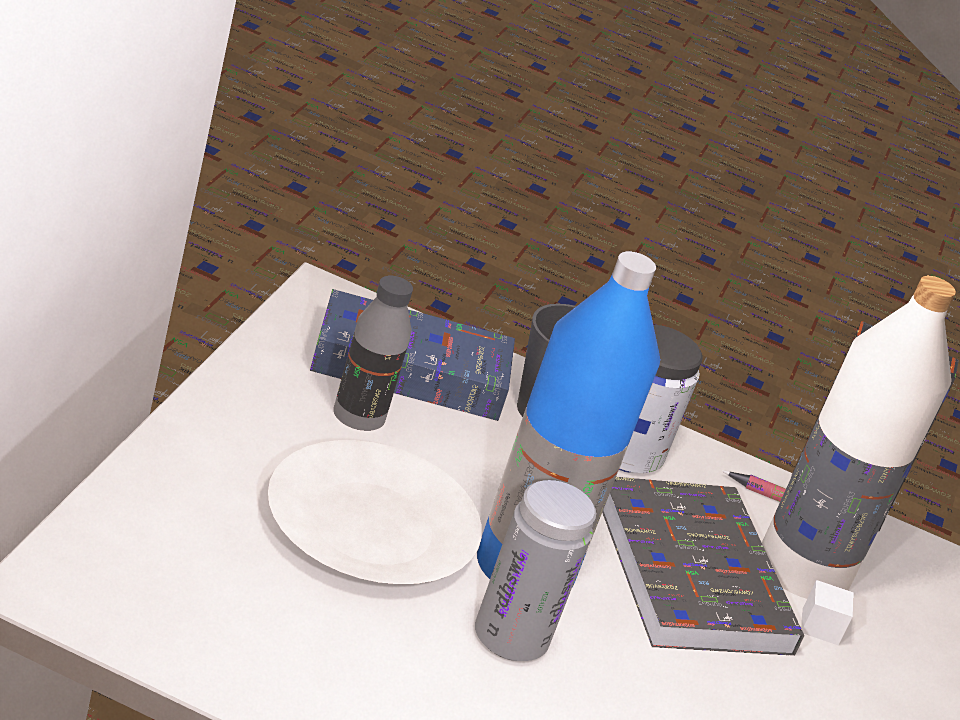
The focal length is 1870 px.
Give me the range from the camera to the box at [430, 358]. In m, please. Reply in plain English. The camera depth at the box at [430, 358] is 1.7m.
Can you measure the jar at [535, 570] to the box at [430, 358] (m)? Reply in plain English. The actual distance between the jar at [535, 570] and the box at [430, 358] is close to 0.4m.
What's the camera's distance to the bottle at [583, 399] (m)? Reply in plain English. From where the picture was taken, the bottle at [583, 399] is about 1.5m away.
